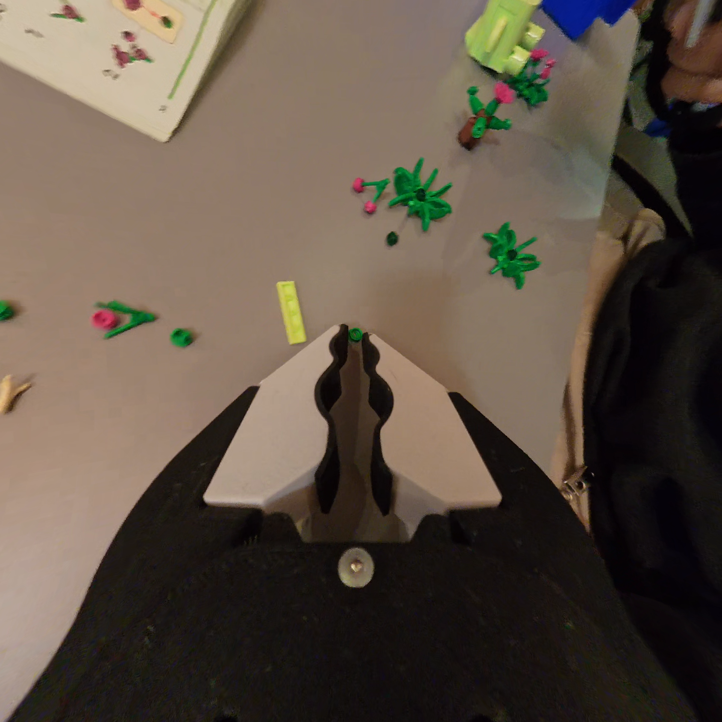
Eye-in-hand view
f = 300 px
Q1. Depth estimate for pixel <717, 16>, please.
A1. Close to 6.8 inches.

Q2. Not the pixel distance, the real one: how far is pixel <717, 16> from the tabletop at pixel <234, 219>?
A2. It comes to 11.5 inches.

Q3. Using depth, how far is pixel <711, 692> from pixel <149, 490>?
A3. About 11.1 inches apart.

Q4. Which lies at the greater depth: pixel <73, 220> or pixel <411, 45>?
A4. Pixel <411, 45> is further.

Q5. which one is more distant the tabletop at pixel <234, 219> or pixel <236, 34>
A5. That would be pixel <236, 34>.

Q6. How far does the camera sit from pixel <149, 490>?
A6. About 2.6 inches from the camera.

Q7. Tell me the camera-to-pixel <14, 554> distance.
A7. 3.9 inches.

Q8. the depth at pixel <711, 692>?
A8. 6.1 inches from the camera.

